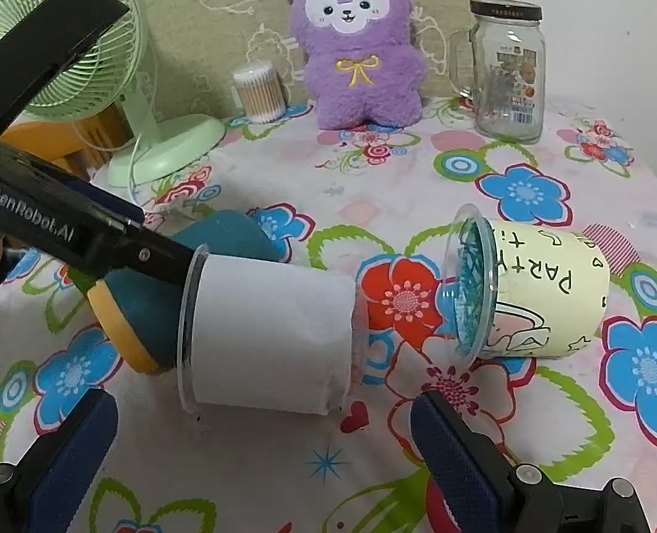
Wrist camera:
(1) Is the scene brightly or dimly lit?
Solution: Brightly
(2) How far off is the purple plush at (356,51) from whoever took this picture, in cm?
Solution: Around 35.1 cm.
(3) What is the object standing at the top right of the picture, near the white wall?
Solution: Glass jar with a handle
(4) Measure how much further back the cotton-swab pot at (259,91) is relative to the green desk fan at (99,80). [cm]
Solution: Around 14.4 cm.
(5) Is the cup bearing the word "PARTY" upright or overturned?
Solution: Overturned
